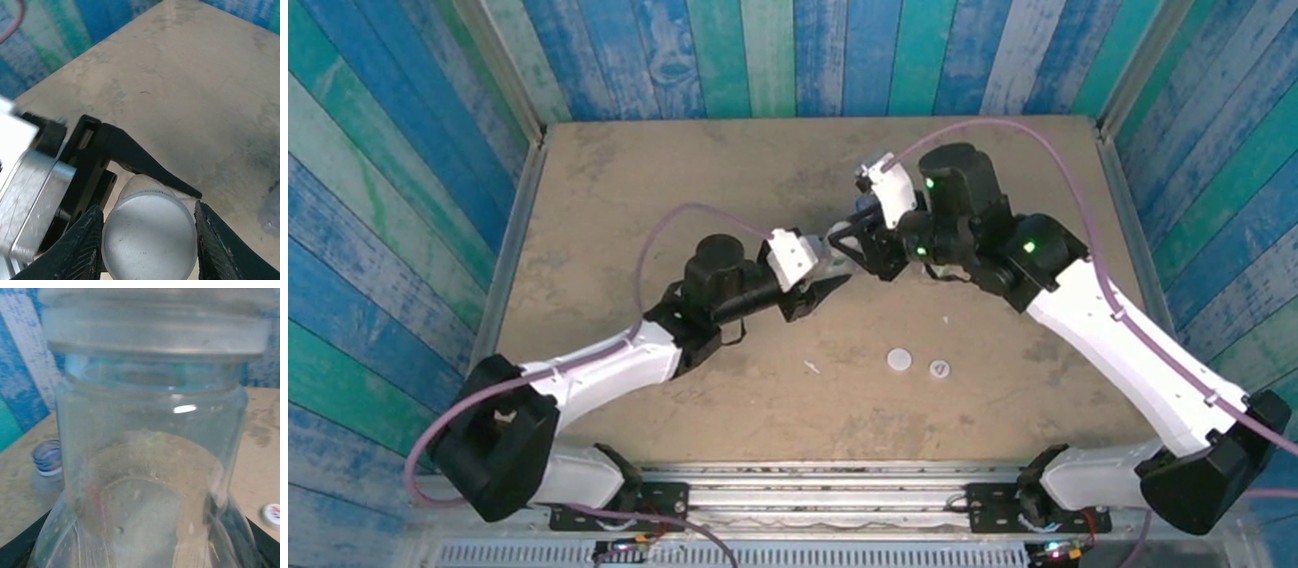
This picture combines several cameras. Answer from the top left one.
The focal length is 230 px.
Input: how far is point (216, 176) from point (169, 157) in real life
A) 93 millimetres
B) 33 millimetres
C) 158 millimetres
D) 55 millimetres
Output: A)
Input: Work out how far point (276, 240) is from the camera's viewpoint.
A) 334 millimetres
B) 89 millimetres
C) 172 millimetres
Output: A)
Input: Now find how far point (59, 174) is from the white bottle cap @ (150, 232).
A) 10 millimetres
B) 21 millimetres
C) 44 millimetres
Output: C)
Input: Quick one: depth of the white bottle cap @ (150, 232)?
A) 90 millimetres
B) 137 millimetres
Output: A)
